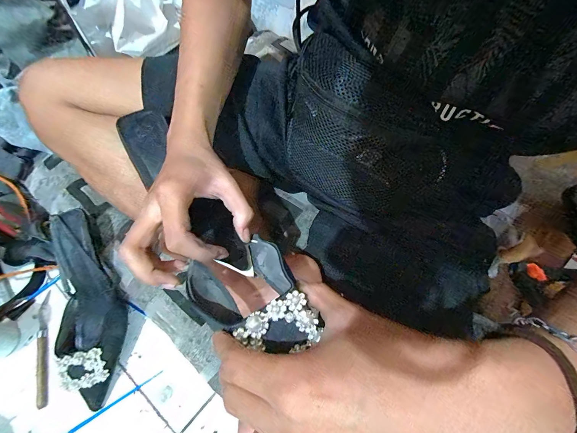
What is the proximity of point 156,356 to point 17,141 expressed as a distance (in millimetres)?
437

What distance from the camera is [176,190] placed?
225 millimetres

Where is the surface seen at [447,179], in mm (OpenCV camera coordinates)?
(172, -40, 298)

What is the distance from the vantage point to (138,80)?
40.5 centimetres

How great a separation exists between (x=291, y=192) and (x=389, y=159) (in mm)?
169

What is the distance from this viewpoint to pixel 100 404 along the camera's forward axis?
0.36 meters

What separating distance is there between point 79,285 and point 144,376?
15.4cm

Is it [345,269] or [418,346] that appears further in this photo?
[345,269]

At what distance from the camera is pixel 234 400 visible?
0.15 m

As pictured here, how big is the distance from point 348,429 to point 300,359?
0.03 meters

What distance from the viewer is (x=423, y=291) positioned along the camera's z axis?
0.934 feet

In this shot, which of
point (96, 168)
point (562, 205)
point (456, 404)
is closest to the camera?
point (456, 404)

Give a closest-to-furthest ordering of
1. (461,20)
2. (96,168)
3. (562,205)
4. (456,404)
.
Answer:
(456,404) < (461,20) < (96,168) < (562,205)

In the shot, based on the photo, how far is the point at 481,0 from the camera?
253 mm

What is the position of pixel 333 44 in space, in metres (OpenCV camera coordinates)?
(0.054, -0.205, 0.327)

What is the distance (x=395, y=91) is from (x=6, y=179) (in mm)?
581

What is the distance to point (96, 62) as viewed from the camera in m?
0.39

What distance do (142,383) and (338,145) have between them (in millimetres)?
414

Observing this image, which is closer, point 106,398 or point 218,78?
point 218,78

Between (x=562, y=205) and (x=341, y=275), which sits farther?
(x=562, y=205)

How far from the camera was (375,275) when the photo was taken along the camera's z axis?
12.30 inches

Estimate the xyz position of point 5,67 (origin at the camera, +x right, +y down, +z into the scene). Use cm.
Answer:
(-50.6, -26.7, 49.1)

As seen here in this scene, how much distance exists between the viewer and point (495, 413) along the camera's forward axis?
0.12 meters
